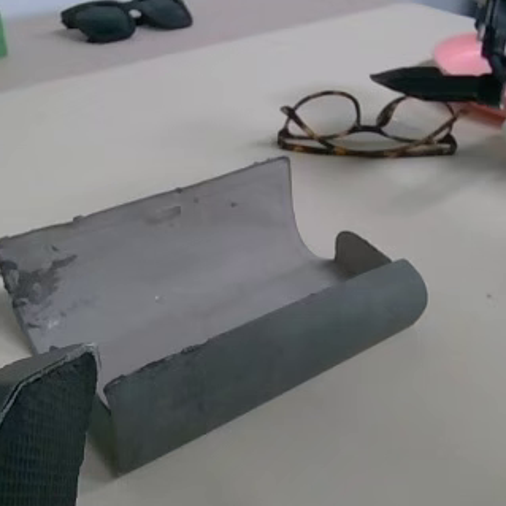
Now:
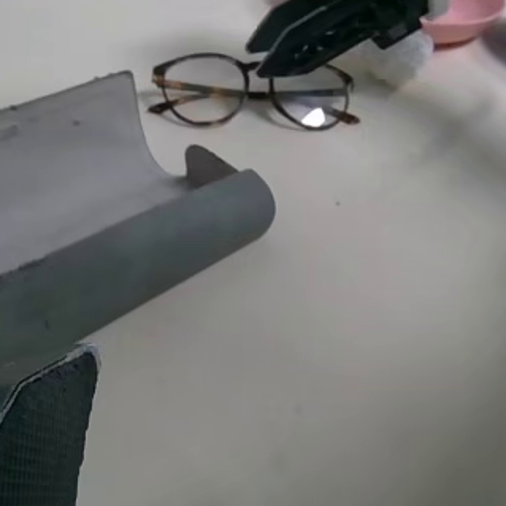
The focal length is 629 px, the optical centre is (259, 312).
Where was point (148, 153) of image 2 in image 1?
[297, 235]
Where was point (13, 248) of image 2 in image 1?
[169, 324]
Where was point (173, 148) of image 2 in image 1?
[322, 234]
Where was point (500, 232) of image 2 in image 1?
out of view
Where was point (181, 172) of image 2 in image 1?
[330, 255]
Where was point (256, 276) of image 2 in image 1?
[405, 369]
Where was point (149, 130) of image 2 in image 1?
[299, 213]
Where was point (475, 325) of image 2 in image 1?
out of view
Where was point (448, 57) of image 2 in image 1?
out of view
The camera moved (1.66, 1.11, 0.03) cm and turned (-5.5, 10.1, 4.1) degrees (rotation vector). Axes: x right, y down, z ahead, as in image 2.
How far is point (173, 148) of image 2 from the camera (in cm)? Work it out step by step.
Same point in image 1: (322, 234)
Lens distortion: small
Corrected for the turn = (322, 234) rotated by (5.5, -10.1, -4.1) degrees = (203, 171)
Disparity in x = 203 - 173 = 30 px
Pixels from centre = 203 - 259 = -56 px
Depth = (focal length × move right - pixels from centre × move ahead) / disparity = (629 × 1.66 - (-56) × 0.03) / 30 = (1044.14 - (-1.68)) / 30 = 1045.82 / 30 = 34.9 cm
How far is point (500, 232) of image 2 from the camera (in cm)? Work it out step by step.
Same point in image 1: out of view, so can't triangulate
Depth by eye ≈ 32.1 cm
